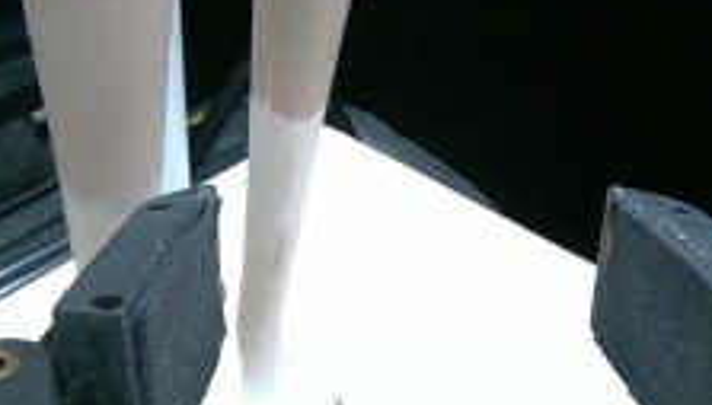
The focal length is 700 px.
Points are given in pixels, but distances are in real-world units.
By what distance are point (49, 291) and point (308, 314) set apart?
0.18 metres

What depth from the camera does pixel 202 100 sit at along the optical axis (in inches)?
65.60

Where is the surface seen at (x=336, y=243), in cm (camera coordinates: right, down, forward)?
(-1.5, 3.4, 55.7)

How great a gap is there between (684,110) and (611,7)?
219 millimetres

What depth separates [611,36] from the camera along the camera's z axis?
1227 mm

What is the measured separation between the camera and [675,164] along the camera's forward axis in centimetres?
126.2

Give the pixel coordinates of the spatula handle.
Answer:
(304, 49)

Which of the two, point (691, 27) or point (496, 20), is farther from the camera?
point (496, 20)

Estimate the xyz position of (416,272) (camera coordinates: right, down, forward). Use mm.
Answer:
(48, 56, 542)

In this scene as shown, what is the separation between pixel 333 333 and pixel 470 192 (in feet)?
3.72

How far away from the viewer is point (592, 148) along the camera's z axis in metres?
1.35

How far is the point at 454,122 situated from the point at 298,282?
1062mm

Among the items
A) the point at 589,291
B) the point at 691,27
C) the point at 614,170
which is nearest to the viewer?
the point at 589,291

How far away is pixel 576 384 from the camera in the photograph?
0.47 m

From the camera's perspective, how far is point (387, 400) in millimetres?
443

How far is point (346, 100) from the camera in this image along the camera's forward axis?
66.73 inches

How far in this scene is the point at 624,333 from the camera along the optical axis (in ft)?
0.35

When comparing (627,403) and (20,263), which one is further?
(20,263)
